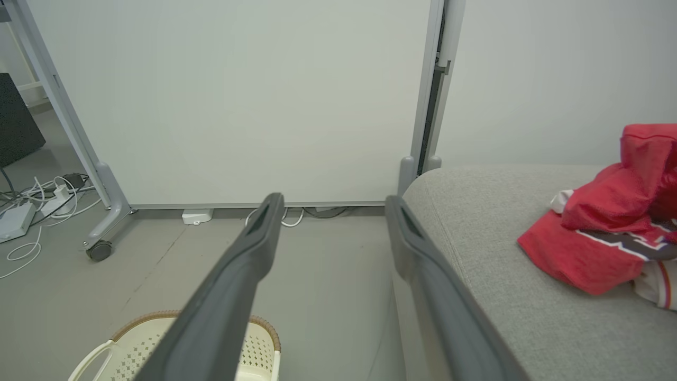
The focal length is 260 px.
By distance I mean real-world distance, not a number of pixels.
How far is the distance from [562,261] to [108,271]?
102.5 cm

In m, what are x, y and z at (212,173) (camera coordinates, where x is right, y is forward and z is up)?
(-0.387, 0.812, 0.046)

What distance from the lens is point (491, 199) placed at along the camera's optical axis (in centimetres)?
37.4

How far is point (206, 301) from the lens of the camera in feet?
0.207

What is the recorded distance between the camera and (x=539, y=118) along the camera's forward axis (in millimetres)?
694

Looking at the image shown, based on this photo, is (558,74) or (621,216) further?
(558,74)

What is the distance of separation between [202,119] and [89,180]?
0.879 metres

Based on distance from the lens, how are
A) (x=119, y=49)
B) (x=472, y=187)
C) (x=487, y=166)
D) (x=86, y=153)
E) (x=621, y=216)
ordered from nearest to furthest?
(x=621, y=216), (x=472, y=187), (x=487, y=166), (x=119, y=49), (x=86, y=153)

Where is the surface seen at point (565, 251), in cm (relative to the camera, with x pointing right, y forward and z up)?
(21.6, 23.5, -6.0)

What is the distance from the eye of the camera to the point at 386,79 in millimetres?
655

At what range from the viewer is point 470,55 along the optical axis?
0.618 m

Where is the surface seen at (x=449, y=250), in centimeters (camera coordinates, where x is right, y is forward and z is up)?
(14.5, 32.8, -7.8)

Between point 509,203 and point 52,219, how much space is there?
57.52 inches

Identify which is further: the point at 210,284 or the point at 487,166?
the point at 487,166

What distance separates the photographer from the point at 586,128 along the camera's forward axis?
2.304ft

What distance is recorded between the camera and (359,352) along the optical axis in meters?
0.540

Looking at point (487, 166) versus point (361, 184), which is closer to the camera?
point (487, 166)

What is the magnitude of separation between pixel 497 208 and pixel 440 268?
0.343 meters

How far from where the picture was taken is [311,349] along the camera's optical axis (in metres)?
0.549

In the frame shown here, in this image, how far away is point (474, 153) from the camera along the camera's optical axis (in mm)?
764

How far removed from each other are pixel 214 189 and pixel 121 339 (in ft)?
1.636

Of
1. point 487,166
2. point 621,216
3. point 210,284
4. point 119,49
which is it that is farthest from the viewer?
point 119,49

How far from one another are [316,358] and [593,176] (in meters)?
0.613
